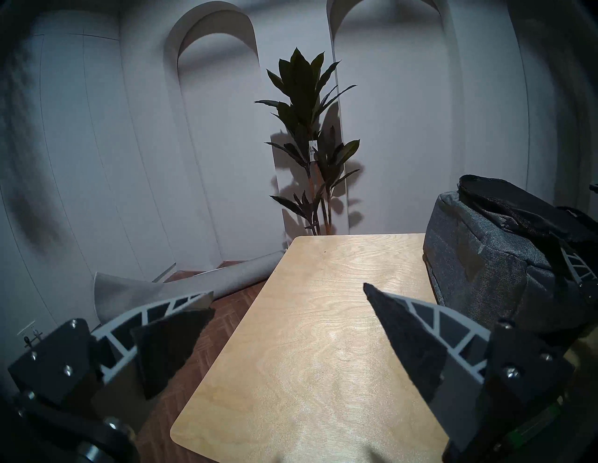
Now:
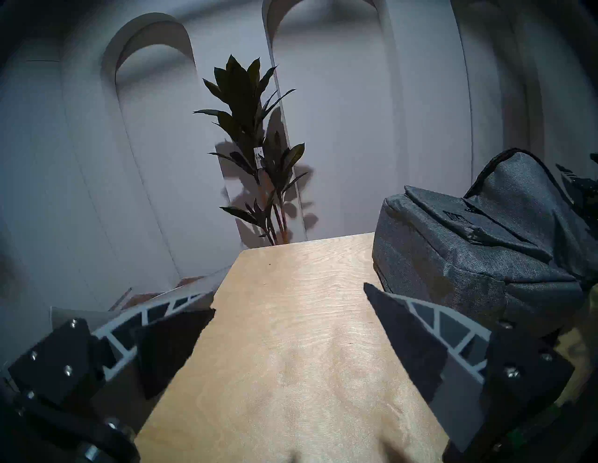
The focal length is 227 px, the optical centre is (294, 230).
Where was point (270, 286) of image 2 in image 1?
[327, 271]
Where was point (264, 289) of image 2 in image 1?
[321, 273]
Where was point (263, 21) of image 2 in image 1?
[327, 17]
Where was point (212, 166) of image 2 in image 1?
[266, 155]
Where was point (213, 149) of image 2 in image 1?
[269, 139]
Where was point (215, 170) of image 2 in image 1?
[268, 159]
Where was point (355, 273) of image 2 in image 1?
[412, 268]
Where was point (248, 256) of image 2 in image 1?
[303, 242]
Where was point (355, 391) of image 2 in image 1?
hidden
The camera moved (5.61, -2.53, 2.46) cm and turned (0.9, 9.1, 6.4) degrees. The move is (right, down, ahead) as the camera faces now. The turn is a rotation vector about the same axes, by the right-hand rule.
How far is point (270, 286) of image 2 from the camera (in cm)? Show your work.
Match in image 1: (327, 271)
Lens distortion: small
Corrected for the turn = (327, 271) rotated by (-0.9, -9.1, -6.4) degrees = (295, 272)
Disparity in x = 295 - 270 = 25 px
Pixels from centre = 295 - 294 = 1 px
Depth = (focal length × move right - pixels from centre × move ahead) / disparity = (227 × 5.61 - 1 × 2.46) / 25 = (1273.47 - 2.46) / 25 = 1271.01 / 25 = 50.8 cm
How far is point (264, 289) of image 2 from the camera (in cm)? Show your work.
Match in image 1: (321, 273)
Lens distortion: small
Corrected for the turn = (321, 273) rotated by (-0.9, -9.1, -6.4) degrees = (290, 275)
Disparity in x = 290 - 264 = 26 px
Pixels from centre = 290 - 294 = -4 px
Depth = (focal length × move right - pixels from centre × move ahead) / disparity = (227 × 5.61 - (-4) × 2.46) / 26 = (1273.47 - (-9.84)) / 26 = 1283.31 / 26 = 49.4 cm
